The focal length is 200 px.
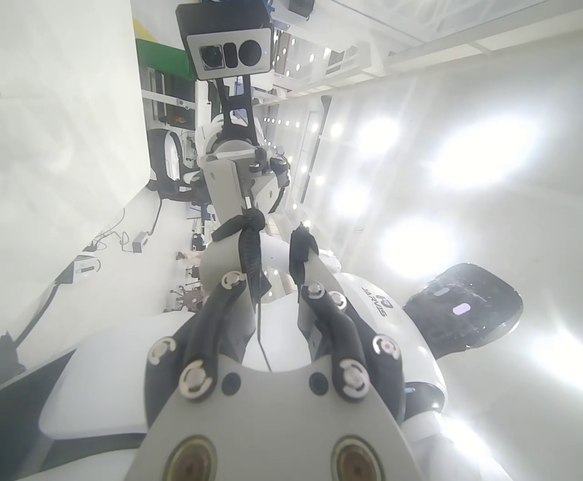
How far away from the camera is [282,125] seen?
7.117 m

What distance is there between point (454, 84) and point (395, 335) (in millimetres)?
5389

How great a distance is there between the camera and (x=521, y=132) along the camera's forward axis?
9.962 ft

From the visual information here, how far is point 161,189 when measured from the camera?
2481mm

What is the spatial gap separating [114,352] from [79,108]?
407mm

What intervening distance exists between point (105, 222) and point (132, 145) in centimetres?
23.2

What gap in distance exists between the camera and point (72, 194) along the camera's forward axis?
330 mm

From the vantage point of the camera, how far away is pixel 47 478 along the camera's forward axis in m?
0.241

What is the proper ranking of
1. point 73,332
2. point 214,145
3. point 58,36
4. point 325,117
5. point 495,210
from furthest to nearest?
point 325,117 > point 495,210 > point 73,332 > point 58,36 > point 214,145

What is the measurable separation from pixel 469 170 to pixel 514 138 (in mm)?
619

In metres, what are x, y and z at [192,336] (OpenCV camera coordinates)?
(-0.031, 0.034, 0.071)

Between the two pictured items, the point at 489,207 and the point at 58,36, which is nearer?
the point at 58,36

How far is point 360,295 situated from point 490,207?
170.73 inches

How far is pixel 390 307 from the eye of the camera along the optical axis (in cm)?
39.4

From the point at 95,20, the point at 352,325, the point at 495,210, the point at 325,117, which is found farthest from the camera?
the point at 325,117

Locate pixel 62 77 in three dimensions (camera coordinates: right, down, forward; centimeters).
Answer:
(-32.4, -24.0, 30.2)

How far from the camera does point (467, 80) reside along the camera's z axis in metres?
3.564

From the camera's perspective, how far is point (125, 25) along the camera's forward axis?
467mm

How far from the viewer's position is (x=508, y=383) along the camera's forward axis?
3.018 meters

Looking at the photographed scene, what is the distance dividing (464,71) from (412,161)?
1.594 m

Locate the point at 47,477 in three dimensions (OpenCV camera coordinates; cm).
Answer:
(-27.7, 28.4, 24.2)

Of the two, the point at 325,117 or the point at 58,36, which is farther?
the point at 325,117

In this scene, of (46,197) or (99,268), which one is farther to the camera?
(99,268)
